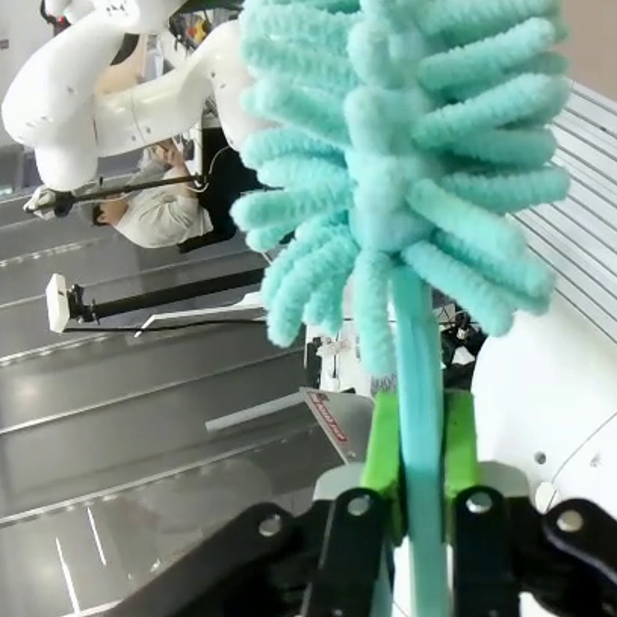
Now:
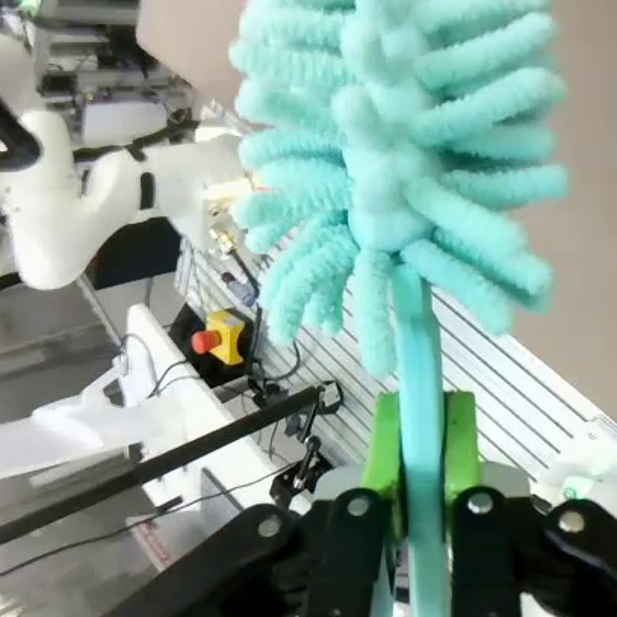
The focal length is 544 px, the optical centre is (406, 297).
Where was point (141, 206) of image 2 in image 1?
hidden
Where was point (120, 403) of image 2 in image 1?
hidden
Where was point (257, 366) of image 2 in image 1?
hidden
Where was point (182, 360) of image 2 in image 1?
hidden
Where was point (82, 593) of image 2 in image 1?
hidden
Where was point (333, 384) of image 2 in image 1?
hidden
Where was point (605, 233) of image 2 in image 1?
out of view
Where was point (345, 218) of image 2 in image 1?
moved
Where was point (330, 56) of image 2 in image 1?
moved
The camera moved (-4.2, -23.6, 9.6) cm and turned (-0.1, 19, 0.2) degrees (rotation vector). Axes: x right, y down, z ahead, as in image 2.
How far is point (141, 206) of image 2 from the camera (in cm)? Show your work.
Match in image 1: hidden, so can't triangulate
Depth: about 73.3 cm
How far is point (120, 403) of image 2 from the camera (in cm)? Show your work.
Match in image 1: hidden, so can't triangulate
Depth: about 110.4 cm
